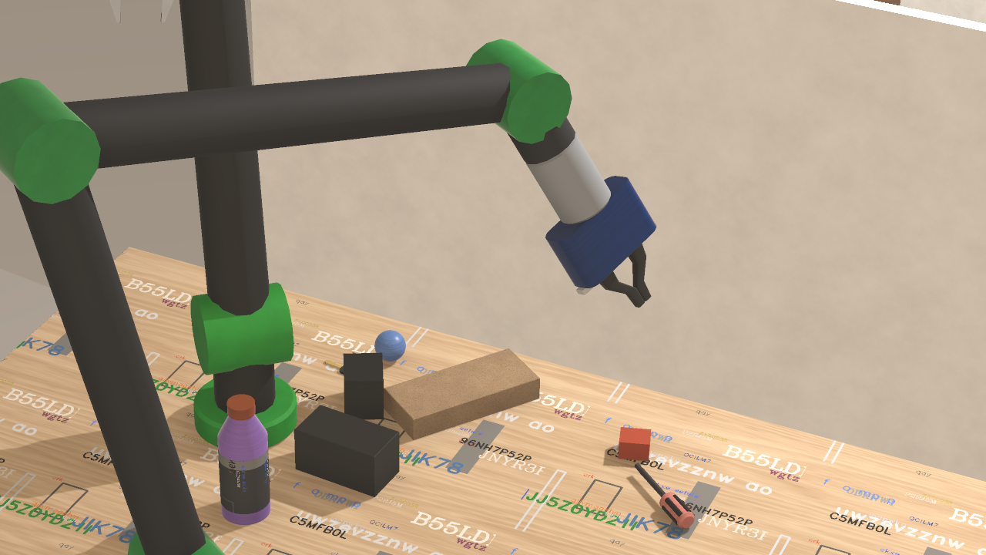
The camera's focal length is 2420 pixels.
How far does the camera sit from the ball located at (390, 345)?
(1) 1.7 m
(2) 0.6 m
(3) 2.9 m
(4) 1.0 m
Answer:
3
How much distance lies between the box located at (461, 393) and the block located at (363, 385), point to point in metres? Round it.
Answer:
0.1 m
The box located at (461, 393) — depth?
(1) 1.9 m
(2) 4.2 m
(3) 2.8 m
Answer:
3
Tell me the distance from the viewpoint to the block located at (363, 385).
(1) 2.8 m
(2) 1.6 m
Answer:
1
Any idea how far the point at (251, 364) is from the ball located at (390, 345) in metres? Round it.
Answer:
0.2 m
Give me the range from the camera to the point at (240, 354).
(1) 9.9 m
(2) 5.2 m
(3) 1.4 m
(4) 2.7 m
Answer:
4
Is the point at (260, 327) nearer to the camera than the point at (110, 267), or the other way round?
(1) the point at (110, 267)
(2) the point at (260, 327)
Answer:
1
